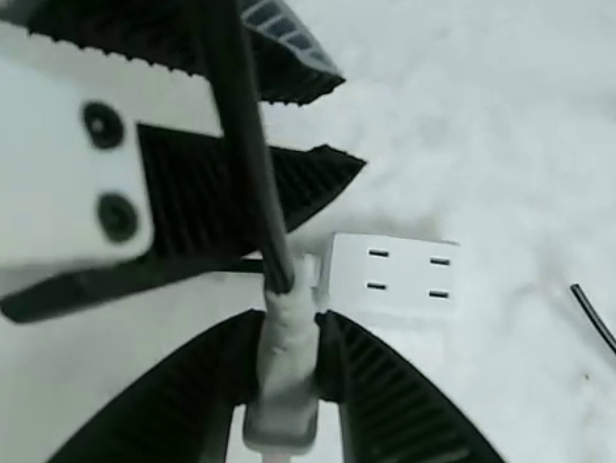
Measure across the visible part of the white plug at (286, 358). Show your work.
Real size: about 1.2 cm
Edge pixels: (257, 356), (317, 361)
Apparent size = sqrt((317 - 257)^2 + (361 - 356)^2) = 60 px
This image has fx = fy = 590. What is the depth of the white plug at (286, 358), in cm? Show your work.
Distance = focal length * real size / apparent size = 590 * 1.2 / 60 = 11.8 cm
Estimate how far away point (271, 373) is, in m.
0.118
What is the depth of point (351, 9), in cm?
26.4
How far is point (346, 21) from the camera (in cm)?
26.1
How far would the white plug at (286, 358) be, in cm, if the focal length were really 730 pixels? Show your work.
Distance = focal length * real size / apparent size = 730 * 1.2 / 60 = 14.6 cm
